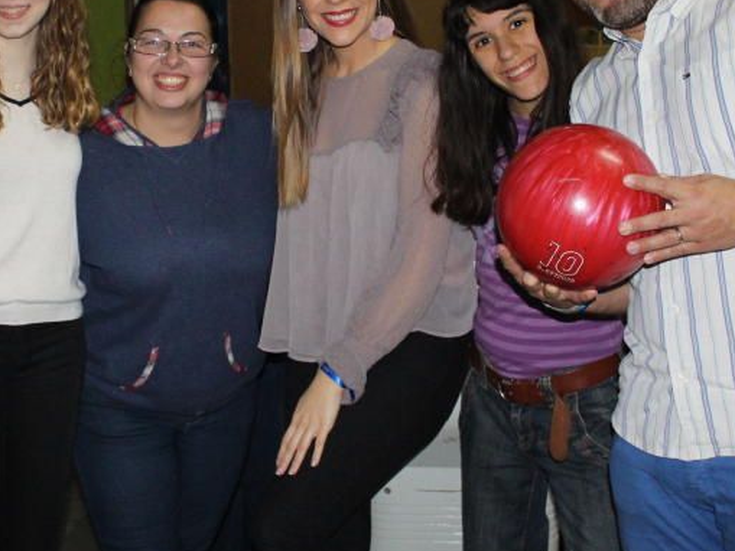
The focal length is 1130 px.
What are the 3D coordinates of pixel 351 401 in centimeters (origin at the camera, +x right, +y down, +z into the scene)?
(-3, 25, 229)

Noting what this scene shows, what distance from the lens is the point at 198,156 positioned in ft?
7.83

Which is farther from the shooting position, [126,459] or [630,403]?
[126,459]

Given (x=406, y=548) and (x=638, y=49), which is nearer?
(x=638, y=49)

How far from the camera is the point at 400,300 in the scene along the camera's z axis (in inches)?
88.3

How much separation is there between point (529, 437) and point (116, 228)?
94 centimetres

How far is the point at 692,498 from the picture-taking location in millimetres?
1883

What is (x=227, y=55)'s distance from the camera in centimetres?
601

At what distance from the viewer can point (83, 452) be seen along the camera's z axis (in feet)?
7.84

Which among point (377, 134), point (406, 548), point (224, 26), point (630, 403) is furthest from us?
point (224, 26)

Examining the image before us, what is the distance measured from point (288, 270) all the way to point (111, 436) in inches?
20.0

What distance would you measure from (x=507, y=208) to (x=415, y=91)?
0.48m

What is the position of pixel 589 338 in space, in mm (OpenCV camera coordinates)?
(432, 121, 2280)

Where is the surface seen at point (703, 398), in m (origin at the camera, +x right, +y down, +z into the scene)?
(0.52, 0.19, 1.82)

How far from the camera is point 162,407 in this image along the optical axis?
234cm

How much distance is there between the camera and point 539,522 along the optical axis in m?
2.47

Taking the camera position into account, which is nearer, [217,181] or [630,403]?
[630,403]

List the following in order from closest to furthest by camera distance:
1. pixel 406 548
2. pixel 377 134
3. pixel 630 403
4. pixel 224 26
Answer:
pixel 630 403 → pixel 377 134 → pixel 406 548 → pixel 224 26

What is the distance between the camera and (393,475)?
2.39 metres

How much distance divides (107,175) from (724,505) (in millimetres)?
1328

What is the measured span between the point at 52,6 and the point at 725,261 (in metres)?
1.46

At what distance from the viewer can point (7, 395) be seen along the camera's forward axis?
2306mm

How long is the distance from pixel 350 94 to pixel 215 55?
308mm
